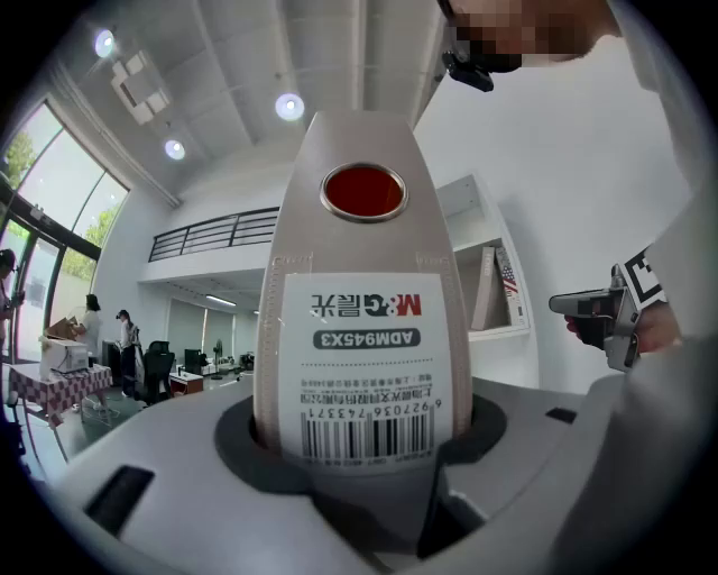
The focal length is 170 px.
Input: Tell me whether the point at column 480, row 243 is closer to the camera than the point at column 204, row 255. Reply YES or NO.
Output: YES
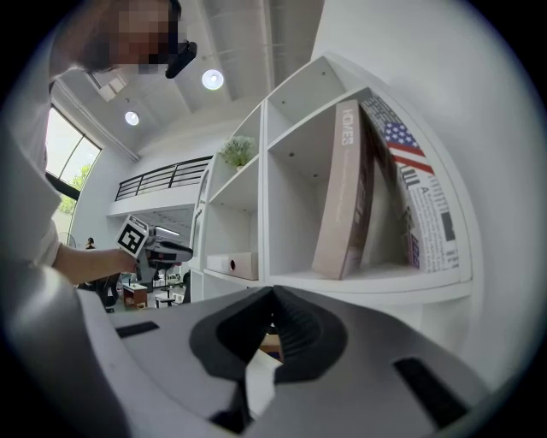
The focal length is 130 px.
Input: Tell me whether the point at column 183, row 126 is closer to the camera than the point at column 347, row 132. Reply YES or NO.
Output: NO
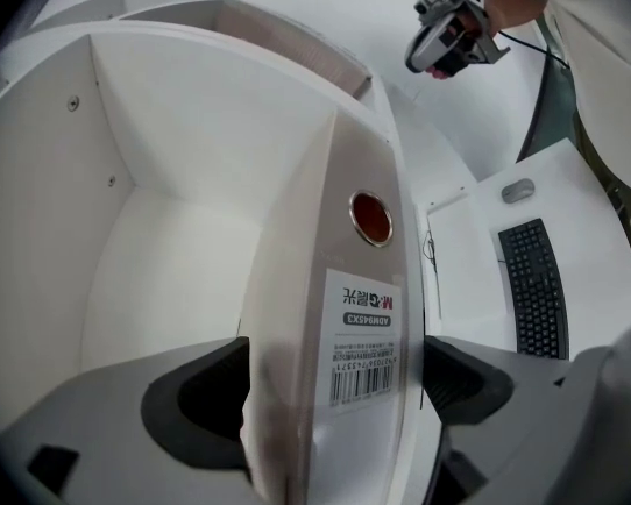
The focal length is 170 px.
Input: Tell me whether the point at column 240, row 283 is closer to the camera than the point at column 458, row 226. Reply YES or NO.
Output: YES
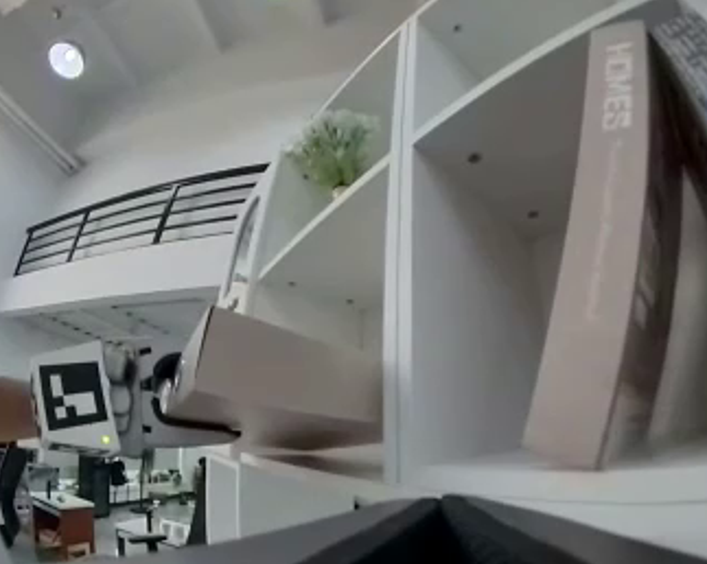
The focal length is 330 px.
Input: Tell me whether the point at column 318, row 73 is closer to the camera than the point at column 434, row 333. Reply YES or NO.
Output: NO
